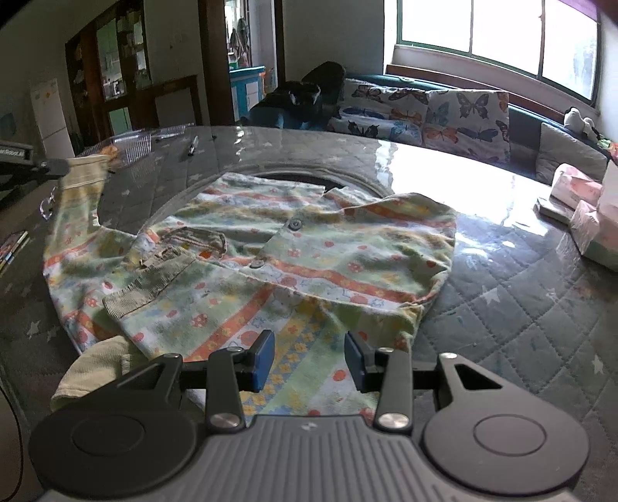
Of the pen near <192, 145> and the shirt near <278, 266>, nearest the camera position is the shirt.
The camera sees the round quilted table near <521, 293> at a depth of 230mm.
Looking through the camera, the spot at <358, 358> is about 97mm away.
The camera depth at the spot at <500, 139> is 1383mm.
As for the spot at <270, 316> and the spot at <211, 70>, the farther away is the spot at <211, 70>.
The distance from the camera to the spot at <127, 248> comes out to 276mm.
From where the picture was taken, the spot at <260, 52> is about 3360mm away.
